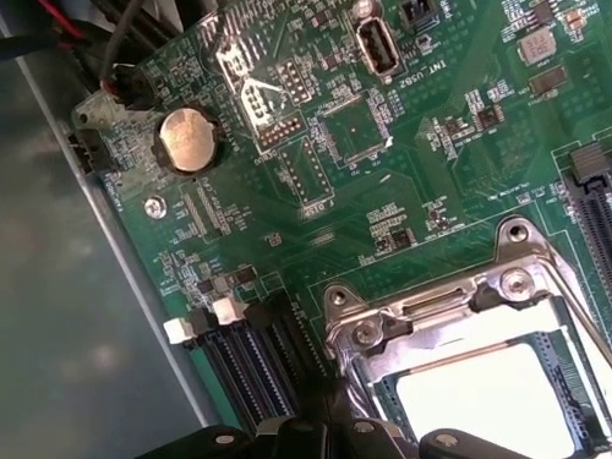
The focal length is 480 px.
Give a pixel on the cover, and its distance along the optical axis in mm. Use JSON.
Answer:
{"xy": [441, 312], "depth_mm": 142}

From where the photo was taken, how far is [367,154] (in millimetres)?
144

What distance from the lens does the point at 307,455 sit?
9.2cm

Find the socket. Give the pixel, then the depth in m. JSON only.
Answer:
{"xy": [502, 386], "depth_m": 0.140}

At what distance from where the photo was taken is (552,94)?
0.13m

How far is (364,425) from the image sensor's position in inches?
4.44

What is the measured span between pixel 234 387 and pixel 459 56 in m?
0.13

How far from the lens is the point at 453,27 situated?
0.13m

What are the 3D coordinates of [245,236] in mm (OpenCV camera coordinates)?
(-20, 3, 160)

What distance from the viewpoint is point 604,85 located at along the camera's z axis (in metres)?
0.12

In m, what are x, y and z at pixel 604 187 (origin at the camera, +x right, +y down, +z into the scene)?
(0.070, -0.010, 0.116)

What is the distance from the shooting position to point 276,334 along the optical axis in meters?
0.16

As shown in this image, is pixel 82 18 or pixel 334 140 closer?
pixel 334 140

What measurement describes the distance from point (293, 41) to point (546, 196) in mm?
83

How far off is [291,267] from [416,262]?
40 mm

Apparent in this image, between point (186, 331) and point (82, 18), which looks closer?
point (186, 331)

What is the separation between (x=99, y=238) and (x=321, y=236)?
0.08m

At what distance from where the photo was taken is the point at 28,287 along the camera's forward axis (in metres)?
0.13
